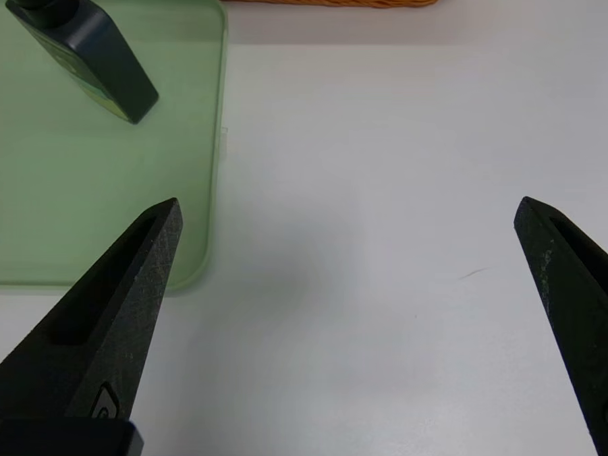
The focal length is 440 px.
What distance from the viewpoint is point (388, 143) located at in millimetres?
359

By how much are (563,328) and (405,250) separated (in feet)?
0.79

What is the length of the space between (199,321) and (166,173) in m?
0.12

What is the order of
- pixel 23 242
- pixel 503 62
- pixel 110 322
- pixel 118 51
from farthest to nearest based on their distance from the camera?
pixel 503 62 → pixel 23 242 → pixel 118 51 → pixel 110 322

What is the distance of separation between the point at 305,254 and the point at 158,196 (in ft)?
0.41

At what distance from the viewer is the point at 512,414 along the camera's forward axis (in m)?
0.30

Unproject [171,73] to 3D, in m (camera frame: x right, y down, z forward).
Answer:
(-0.115, -0.134, 0.380)

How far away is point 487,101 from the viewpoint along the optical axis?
1.205 feet

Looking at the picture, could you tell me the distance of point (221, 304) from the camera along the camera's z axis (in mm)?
326

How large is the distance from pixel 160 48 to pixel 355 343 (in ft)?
0.99

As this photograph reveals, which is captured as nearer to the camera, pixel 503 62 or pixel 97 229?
pixel 97 229

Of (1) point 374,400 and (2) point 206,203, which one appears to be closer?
(1) point 374,400

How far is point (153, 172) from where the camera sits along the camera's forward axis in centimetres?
35.6

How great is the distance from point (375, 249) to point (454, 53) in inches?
7.56

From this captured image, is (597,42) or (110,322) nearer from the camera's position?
(110,322)

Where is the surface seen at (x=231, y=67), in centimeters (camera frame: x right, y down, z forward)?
(-6.3, -14.0, 38.2)

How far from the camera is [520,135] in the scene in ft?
1.17

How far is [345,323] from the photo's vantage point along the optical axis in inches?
12.60

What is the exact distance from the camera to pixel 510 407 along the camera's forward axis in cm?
30.1

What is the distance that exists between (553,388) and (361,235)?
0.568ft

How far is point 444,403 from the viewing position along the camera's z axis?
0.995 ft

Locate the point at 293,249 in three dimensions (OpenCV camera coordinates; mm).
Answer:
(-8, 16, 337)

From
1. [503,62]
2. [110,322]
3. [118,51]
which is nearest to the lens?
[110,322]
